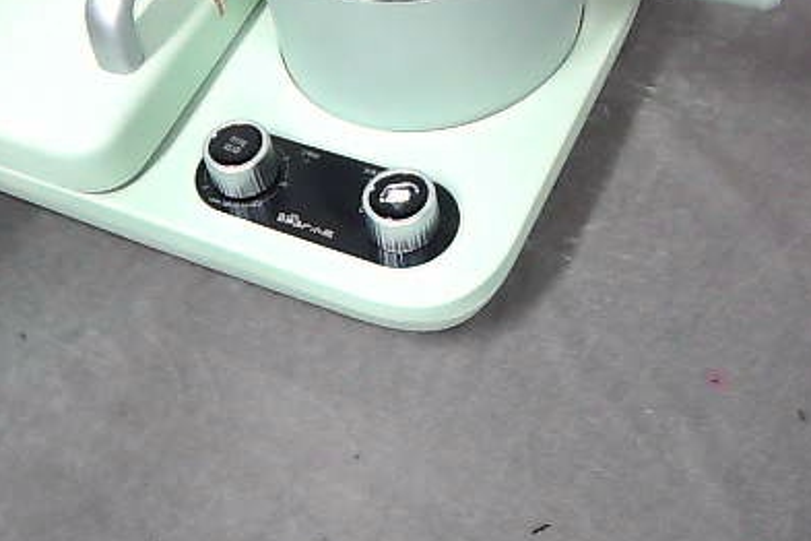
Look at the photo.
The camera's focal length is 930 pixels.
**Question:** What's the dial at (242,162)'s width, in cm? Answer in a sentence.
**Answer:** That'd be about 3.3 centimeters.

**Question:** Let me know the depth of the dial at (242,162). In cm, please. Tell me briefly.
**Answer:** 43.4 centimeters or so.

